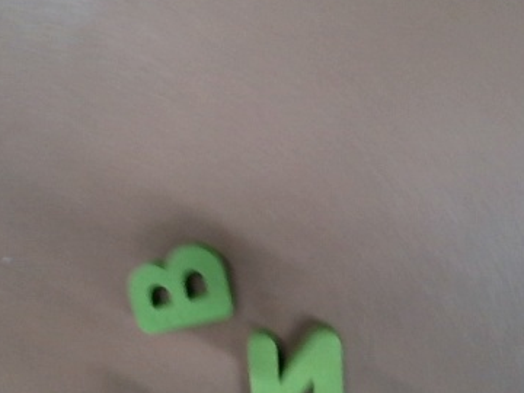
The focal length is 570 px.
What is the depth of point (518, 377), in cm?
18.6
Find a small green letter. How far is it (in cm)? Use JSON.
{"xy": [179, 291], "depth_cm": 17.9}
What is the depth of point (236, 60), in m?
0.173
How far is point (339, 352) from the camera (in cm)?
18.0
